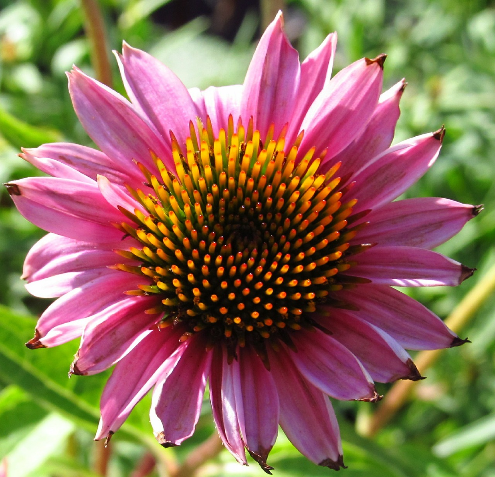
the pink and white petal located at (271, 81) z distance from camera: 131 mm
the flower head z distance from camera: 130 mm
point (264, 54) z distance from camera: 129 mm
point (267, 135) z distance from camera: 135 mm
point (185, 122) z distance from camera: 133 mm
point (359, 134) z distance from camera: 129 mm
